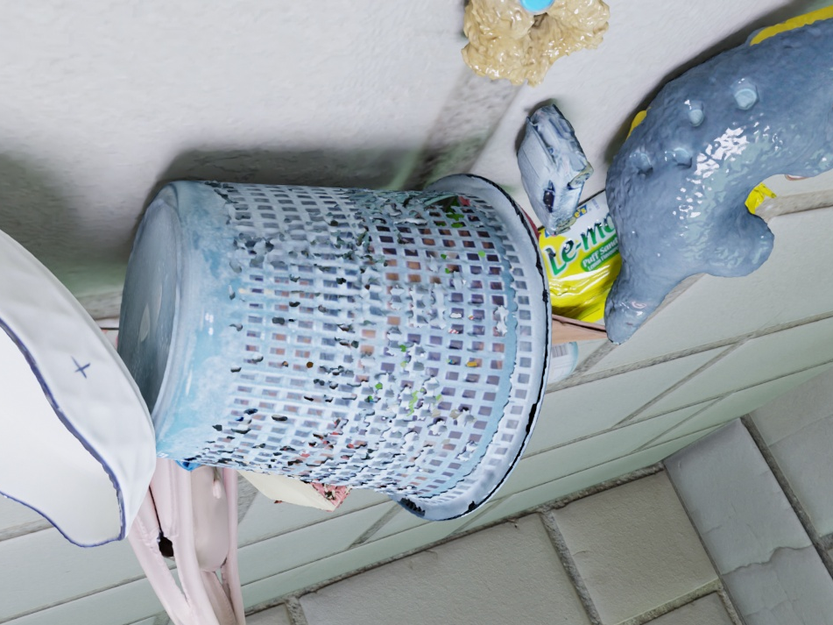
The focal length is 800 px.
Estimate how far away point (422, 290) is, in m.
0.60
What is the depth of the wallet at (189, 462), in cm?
64.3
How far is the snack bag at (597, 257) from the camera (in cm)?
73.7
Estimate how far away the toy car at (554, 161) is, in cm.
56.5
